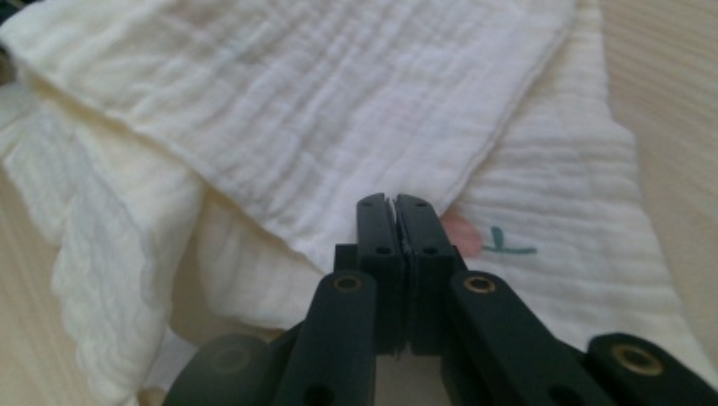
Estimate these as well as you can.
farther from viewpoint the surface at (212, 261) vs the cloth at pixel (297, 102) = The cloth at pixel (297, 102).
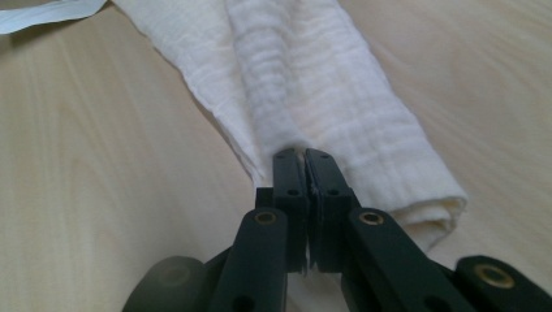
farther from viewpoint the rolled cloth at pixel (313, 83) vs the surface at (99, 78) = The surface at (99, 78).
